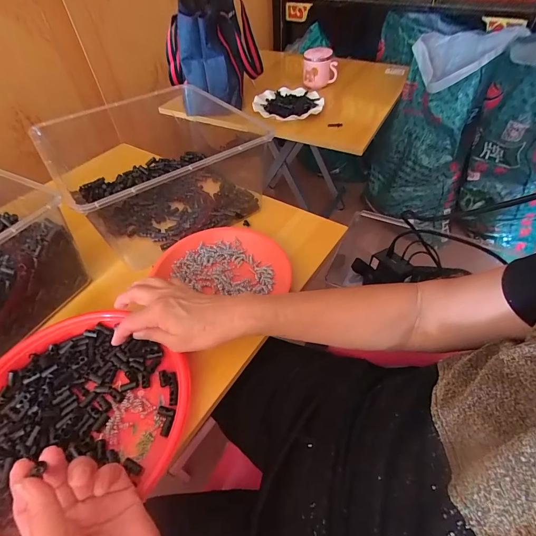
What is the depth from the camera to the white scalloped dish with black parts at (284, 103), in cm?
85.8
